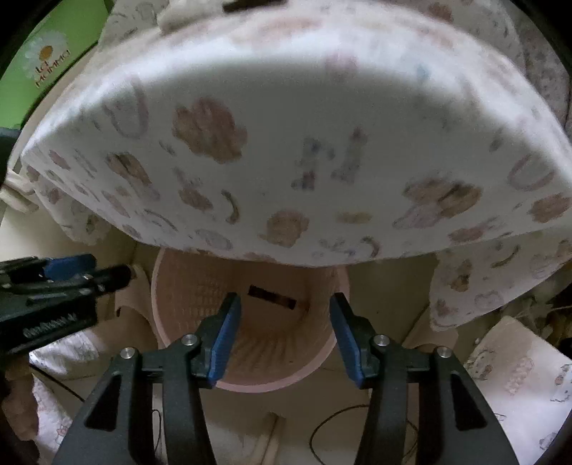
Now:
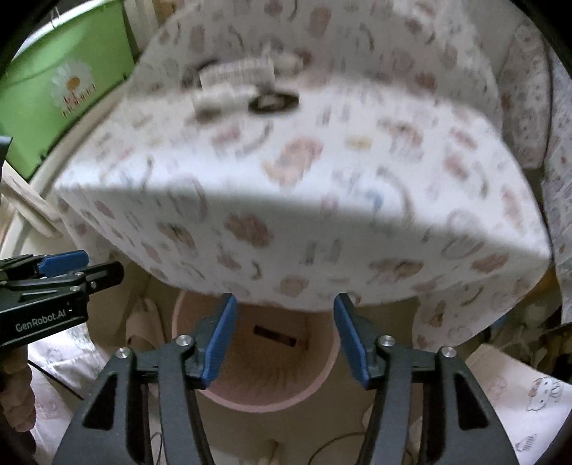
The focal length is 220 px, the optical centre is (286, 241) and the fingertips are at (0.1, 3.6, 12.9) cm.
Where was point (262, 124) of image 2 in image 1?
[237, 17]
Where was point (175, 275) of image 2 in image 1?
[146, 231]
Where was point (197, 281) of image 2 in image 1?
[169, 234]
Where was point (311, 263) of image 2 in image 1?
[310, 187]
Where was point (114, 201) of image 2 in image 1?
[62, 143]
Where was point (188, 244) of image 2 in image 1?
[141, 178]
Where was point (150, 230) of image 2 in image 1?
[103, 172]
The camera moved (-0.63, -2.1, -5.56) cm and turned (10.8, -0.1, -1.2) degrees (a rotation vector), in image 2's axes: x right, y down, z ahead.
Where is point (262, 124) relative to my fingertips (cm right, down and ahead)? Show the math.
Same point in image 1: (237, 17)
Lens distortion: too large to triangulate
Depth by eye ≈ 14.8 cm
Right of the camera ≈ -1.8 cm
Down from the camera ≈ -8.8 cm
Offset = (right, down, depth) - fingertips = (-1.8, -8.8, 14.8) - (0.1, 3.6, 12.9) = (-1.9, -12.4, 1.9) cm
Between the fingers? no
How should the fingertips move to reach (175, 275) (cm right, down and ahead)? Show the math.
Same point in image 1: (146, 231)
Lens distortion: too large to triangulate
Depth by eye ≈ 25.8 cm
Right of the camera ≈ -14.4 cm
Down from the camera ≈ 4.5 cm
Offset = (right, down, depth) - fingertips = (-14.4, 4.5, 25.8) - (0.1, 3.6, 12.9) = (-14.5, 0.9, 12.9) cm
Between the fingers? no
